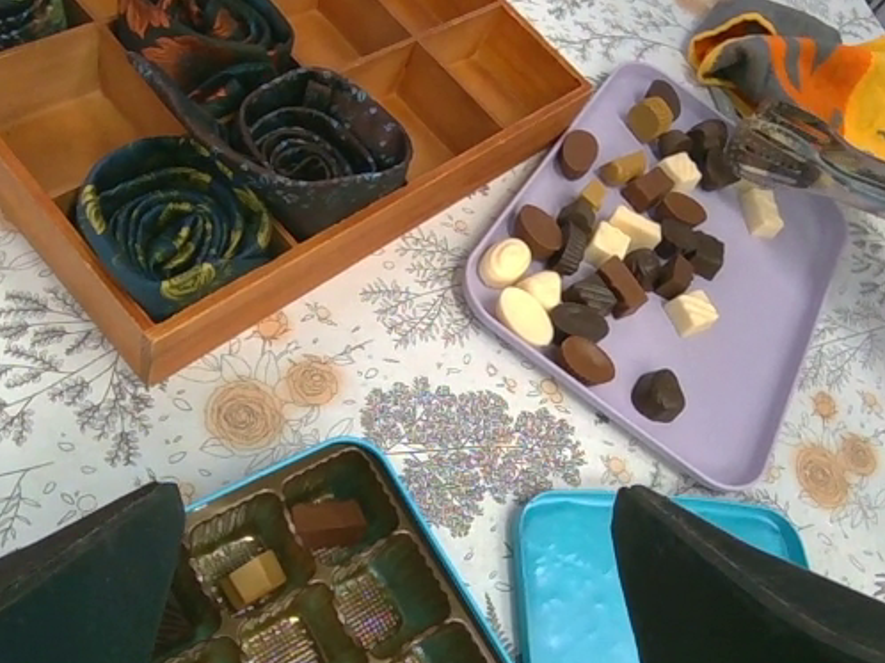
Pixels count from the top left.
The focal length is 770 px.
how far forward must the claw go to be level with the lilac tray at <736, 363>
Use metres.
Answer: 0.260 metres
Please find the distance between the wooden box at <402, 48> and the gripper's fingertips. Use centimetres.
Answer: 39.3 centimetres
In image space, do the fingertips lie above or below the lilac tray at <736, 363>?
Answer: below
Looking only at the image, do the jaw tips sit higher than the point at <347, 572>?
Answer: yes
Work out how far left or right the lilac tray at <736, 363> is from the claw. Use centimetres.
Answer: 21.8 centimetres right
